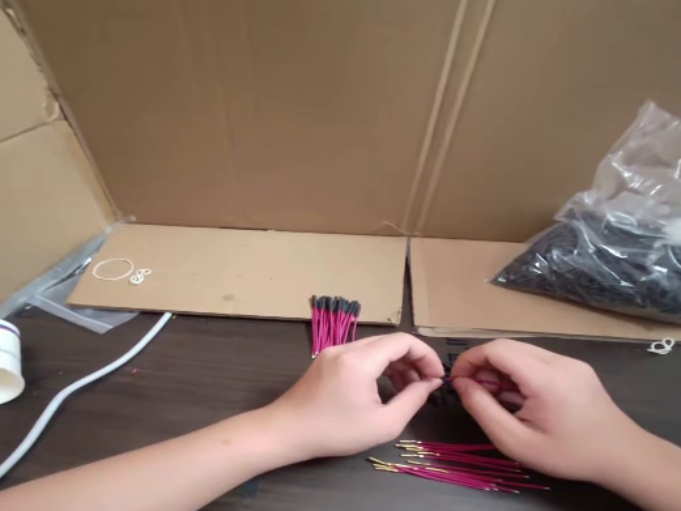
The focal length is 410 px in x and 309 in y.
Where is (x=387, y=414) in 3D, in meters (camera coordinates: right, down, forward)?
(0.033, 0.141, 0.261)

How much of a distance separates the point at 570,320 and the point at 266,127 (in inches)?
16.38

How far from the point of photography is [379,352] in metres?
0.267

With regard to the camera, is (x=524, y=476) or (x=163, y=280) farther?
(x=163, y=280)

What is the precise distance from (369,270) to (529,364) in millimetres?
260

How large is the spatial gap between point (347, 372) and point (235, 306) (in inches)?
8.73

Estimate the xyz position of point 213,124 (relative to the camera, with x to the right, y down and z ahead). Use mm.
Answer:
(-134, -173, 480)

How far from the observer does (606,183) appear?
1.481ft

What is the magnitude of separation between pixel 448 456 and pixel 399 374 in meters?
0.090

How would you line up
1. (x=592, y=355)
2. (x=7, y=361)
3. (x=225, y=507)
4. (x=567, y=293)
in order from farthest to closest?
1. (x=567, y=293)
2. (x=592, y=355)
3. (x=7, y=361)
4. (x=225, y=507)

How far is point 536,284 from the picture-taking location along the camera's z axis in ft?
1.521

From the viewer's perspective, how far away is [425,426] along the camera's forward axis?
1.198ft

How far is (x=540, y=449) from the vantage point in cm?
23.8

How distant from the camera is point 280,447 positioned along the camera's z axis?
237 mm

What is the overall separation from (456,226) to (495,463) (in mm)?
376

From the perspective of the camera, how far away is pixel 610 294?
0.427 meters

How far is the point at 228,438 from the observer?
0.774 feet

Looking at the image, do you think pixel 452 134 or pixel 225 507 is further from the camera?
pixel 452 134

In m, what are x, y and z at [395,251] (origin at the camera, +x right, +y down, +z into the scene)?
(0.068, -0.003, 0.541)

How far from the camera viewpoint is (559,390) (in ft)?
0.814

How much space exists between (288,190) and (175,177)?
0.136 m

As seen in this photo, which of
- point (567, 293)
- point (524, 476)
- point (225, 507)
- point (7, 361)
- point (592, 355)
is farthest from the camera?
point (567, 293)
